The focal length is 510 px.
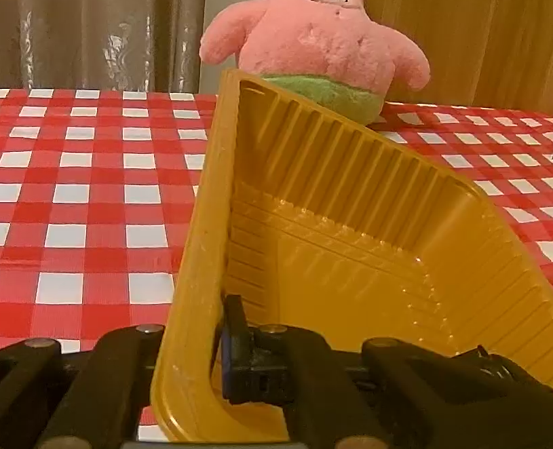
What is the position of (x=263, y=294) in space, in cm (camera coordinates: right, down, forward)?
(-0.6, 3.5, 25.3)

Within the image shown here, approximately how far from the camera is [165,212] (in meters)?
0.36

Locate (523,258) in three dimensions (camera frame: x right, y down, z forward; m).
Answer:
(0.142, 0.021, 0.265)

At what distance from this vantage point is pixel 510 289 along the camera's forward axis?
0.26 metres

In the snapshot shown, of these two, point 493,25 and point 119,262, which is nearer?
point 119,262

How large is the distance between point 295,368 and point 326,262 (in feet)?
0.71

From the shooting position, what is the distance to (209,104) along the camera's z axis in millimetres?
555

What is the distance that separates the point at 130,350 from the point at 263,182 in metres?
0.25

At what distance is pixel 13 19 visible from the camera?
3.867ft

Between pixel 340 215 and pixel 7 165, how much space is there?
271mm

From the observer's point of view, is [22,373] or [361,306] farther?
[361,306]

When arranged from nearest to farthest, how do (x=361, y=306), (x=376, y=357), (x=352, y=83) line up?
(x=376, y=357) → (x=361, y=306) → (x=352, y=83)

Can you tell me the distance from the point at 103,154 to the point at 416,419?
0.39 meters

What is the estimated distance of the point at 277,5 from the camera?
0.47 m

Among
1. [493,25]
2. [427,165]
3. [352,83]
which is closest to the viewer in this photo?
[427,165]

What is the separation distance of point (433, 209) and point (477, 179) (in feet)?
0.54

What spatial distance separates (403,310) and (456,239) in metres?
0.07

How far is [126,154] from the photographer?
1.389 feet

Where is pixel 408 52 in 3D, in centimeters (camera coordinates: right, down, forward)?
(14.4, -17.9, 50.6)

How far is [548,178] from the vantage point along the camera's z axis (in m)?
0.52

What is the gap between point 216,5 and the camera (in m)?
1.09

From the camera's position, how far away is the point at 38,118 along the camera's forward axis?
1.518 feet

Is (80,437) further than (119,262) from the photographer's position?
No
